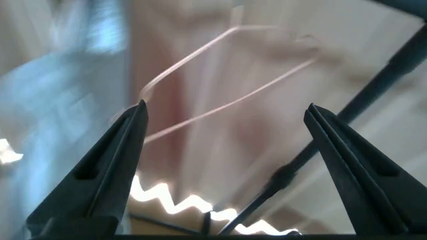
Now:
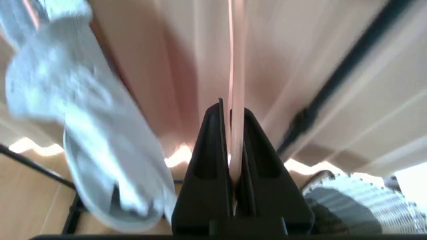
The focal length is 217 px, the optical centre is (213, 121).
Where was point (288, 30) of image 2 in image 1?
[280, 99]
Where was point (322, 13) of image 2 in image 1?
[310, 91]
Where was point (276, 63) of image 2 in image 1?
[265, 124]
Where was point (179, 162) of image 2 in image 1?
[151, 201]
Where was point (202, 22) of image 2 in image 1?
[209, 76]
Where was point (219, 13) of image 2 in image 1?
[225, 72]
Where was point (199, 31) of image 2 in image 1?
[205, 82]
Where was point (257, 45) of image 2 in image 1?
[251, 105]
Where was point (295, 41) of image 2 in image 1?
[285, 109]
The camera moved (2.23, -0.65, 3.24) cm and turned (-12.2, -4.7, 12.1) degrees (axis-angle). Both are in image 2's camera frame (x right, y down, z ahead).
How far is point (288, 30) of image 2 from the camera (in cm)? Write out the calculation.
In image 1: (280, 99)
Lens distortion: small
With the camera's turn undone = (280, 99) rotated by (12.2, 4.7, -12.1) degrees = (292, 32)
Disparity in x = 292 - 288 = 4 px, too small to triangulate
Estimated depth ≈ 49.5 cm
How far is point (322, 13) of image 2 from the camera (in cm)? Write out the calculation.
In image 1: (310, 91)
Lens distortion: small
With the camera's turn undone = (310, 91) rotated by (12.2, 4.7, -12.1) degrees = (325, 15)
Disparity in x = 325 - 322 = 3 px, too small to triangulate
Estimated depth ≈ 45.4 cm
